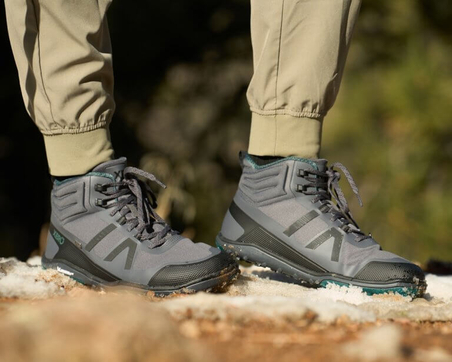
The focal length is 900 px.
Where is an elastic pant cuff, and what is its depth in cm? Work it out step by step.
Position in the image: (285, 135)
Endpoints: (249, 134), (321, 137)
Size in the image = sqrt((321 - 249)^2 + (137 - 134)^2) = 72 px
Actual size ≈ 9.5 cm
Depth = focal length * actual size / size in the image = 900 * 9.5 / 72 = 118.8 cm
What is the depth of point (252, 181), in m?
1.226
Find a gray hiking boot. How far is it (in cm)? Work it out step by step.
Position in the image: (309, 228)
Endpoints: (239, 189), (422, 293)
Size in the image = sqrt((422 - 239)^2 + (293 - 189)^2) = 210 px
Actual size ≈ 28.1 cm
Depth = focal length * actual size / size in the image = 900 * 28.1 / 210 = 120.4 cm
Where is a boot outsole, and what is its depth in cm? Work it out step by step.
Position in the image: (316, 279)
Endpoints: (217, 245), (422, 295)
Size in the image = sqrt((422 - 217)^2 + (295 - 245)^2) = 211 px
Actual size ≈ 27.9 cm
Depth = focal length * actual size / size in the image = 900 * 27.9 / 211 = 119.0 cm
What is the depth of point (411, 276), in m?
1.134
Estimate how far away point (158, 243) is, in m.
1.133
